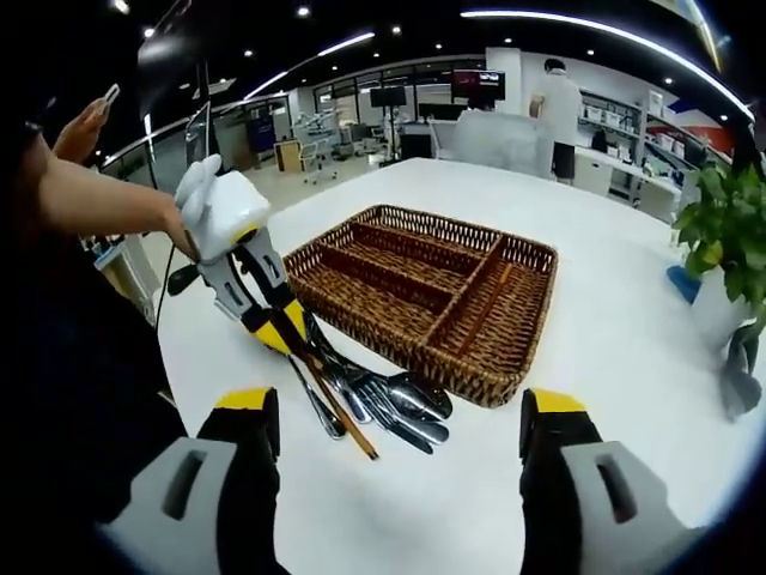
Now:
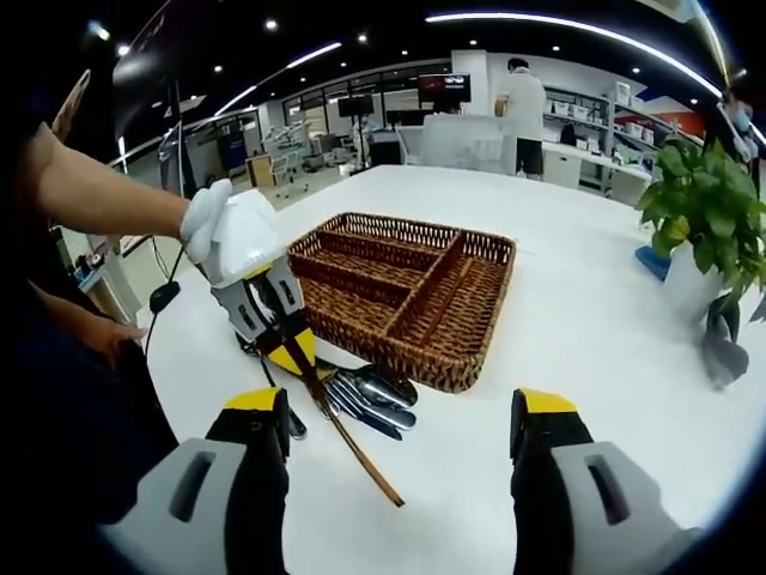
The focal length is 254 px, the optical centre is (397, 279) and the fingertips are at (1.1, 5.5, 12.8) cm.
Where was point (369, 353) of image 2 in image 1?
[404, 360]
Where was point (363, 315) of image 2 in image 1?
[397, 317]
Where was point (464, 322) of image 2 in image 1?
[504, 333]
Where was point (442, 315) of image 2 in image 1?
[481, 323]
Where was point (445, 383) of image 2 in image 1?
[483, 398]
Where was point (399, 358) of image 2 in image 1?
[437, 368]
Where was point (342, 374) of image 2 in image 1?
[373, 379]
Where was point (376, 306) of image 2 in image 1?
[412, 307]
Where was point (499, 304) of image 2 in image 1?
[543, 318]
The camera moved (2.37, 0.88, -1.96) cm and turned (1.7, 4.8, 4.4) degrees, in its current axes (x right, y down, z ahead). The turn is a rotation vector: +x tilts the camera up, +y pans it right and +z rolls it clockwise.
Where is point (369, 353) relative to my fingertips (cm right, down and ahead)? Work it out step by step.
Same point in image 1: (404, 360)
Lens distortion: too large to triangulate
Depth by eye ≈ 27.1 cm
Right of the camera ≈ -3.1 cm
Down from the camera ≈ 8.3 cm
Offset = (right, down, depth) - fingertips = (-3.1, 8.3, 27.1) - (1.1, 5.5, 12.8) = (-4.2, 2.8, 14.3) cm
Is that point where the fingertips would close? no
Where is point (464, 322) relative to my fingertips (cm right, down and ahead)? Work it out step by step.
Same point in image 1: (504, 333)
Lens distortion: too large to triangulate
Depth by eye ≈ 30.9 cm
Right of the camera ≈ 8.6 cm
Down from the camera ≈ 5.5 cm
Offset = (right, down, depth) - fingertips = (8.6, 5.5, 30.9) - (1.1, 5.5, 12.8) = (7.5, 0.0, 18.1) cm
Is that point where the fingertips would close? no
